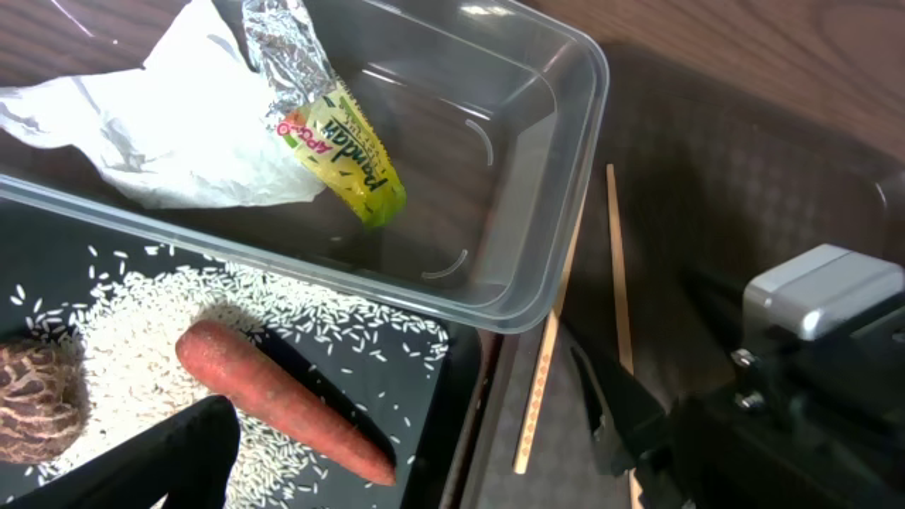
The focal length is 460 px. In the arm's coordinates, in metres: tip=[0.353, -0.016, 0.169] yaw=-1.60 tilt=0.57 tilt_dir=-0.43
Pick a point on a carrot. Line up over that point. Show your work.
Carrot: pixel (236, 372)
Where the gripper would land: (380, 331)
Gap right in the picture ≈ -0.071 m
Gap up in the picture ≈ -0.016 m
Picture right, in the arm's axes = (cos(yaw), sin(yaw)) = (cos(-1.60), sin(-1.60)) = (-0.029, -1.000)
Picture up, in the arm's axes = (-sin(yaw), cos(yaw)) = (1.000, -0.029)
Move = gap right × picture right + gap up × picture up = -0.071 × (-0.029, -1.000) + (-0.016) × (1.000, -0.029) = (-0.014, 0.071) m
Target = tip + move = (0.353, -0.016) + (-0.014, 0.071) = (0.339, 0.055) m
Distance to move = √((-0.014)² + 0.071²) = 0.072 m
Already lined up (within 0.02 m)? 0.072 ≥ 0.02, so no
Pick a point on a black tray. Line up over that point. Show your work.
Black tray: pixel (45, 255)
Where the gripper would land: (380, 331)
Gap right in the picture ≈ -0.168 m
Gap up in the picture ≈ 0.040 m
Picture right, in the arm's axes = (cos(yaw), sin(yaw)) = (cos(-1.60), sin(-1.60)) = (-0.029, -1.000)
Picture up, in the arm's axes = (-sin(yaw), cos(yaw)) = (1.000, -0.029)
Move = gap right × picture right + gap up × picture up = -0.168 × (-0.029, -1.000) + 0.040 × (1.000, -0.029) = (0.045, 0.167) m
Target = tip + move = (0.353, -0.016) + (0.045, 0.167) = (0.398, 0.151) m
Distance to move = √(0.045² + 0.167²) = 0.173 m
Already lined up (within 0.02 m)? 0.173 ≥ 0.02, so no
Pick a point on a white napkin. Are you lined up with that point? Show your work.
White napkin: pixel (161, 120)
Where the gripper would land: (380, 331)
Gap right in the picture ≈ -0.113 m
Gap up in the picture ≈ 0.109 m
Picture right, in the arm's axes = (cos(yaw), sin(yaw)) = (cos(-1.60), sin(-1.60)) = (-0.029, -1.000)
Picture up, in the arm's axes = (-sin(yaw), cos(yaw)) = (1.000, -0.029)
Move = gap right × picture right + gap up × picture up = -0.113 × (-0.029, -1.000) + 0.109 × (1.000, -0.029) = (0.112, 0.110) m
Target = tip + move = (0.353, -0.016) + (0.112, 0.110) = (0.465, 0.094) m
Distance to move = √(0.112² + 0.110²) = 0.157 m
Lined up (within 0.02 m)? 0.157 ≥ 0.02, so no
